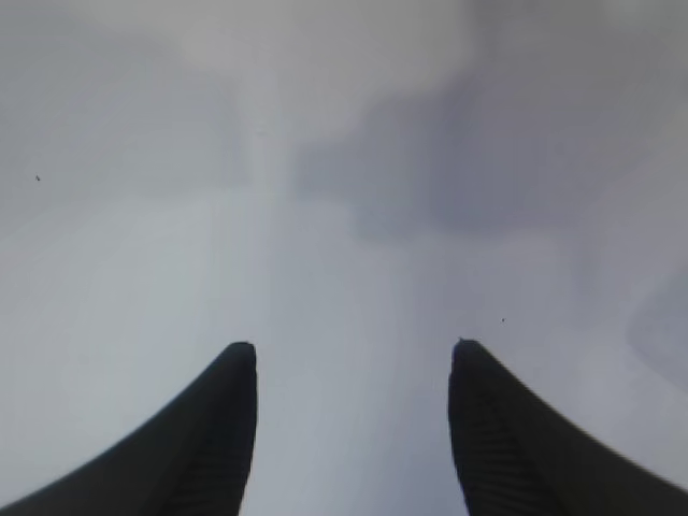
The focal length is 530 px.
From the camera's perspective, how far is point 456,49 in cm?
22.0

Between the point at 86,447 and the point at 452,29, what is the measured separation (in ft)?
0.746

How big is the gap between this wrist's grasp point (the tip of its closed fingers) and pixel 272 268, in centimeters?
10.6

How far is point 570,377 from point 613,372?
0.021 metres

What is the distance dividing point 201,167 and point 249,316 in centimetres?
6.4

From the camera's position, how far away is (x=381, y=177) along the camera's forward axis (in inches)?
8.72

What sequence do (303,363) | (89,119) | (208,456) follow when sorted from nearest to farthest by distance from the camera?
(208,456), (89,119), (303,363)

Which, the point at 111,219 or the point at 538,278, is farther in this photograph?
the point at 538,278

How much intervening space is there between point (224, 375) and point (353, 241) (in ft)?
0.423

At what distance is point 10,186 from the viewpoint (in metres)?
0.204

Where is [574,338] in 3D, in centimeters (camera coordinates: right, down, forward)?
(10.4, 4.4, 24.1)

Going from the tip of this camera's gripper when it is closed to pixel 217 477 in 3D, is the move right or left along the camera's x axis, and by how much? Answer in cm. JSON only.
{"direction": "left", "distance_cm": 2.3}

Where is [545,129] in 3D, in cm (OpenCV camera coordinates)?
(8.6, -4.8, 22.8)

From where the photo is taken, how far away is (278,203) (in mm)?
217

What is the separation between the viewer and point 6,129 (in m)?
0.202

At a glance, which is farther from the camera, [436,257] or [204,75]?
[436,257]

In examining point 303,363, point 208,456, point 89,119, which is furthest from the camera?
point 303,363

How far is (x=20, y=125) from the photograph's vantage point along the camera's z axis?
0.202 meters

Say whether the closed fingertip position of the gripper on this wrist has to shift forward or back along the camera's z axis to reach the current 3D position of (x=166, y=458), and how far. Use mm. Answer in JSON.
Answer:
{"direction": "back", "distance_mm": 46}

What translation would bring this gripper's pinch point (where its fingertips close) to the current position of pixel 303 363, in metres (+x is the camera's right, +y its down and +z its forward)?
(-0.019, 0.021, 0.105)

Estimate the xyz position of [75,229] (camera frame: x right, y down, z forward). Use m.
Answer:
(-0.105, -0.004, 0.208)

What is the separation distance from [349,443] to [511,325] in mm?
88

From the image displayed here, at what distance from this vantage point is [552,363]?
0.241 m

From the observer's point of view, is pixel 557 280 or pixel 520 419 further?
pixel 557 280

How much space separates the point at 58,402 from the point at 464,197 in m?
0.187

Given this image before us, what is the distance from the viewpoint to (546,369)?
0.241 metres

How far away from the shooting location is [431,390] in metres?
0.235
